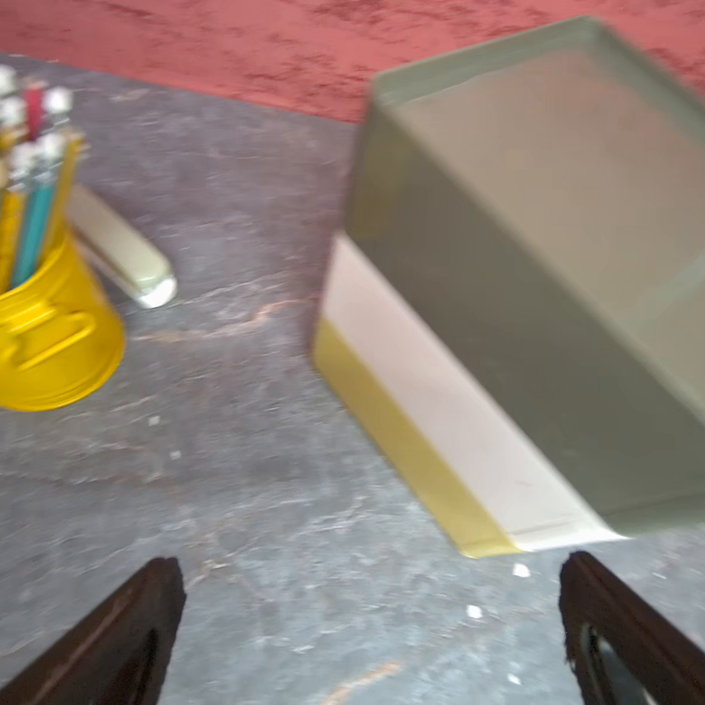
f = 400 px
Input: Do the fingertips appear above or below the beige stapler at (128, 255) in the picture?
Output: below
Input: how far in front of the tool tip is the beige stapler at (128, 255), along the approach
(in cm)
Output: 22.9cm
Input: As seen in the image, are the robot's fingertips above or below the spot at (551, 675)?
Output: above
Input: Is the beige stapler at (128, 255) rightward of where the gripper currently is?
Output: no
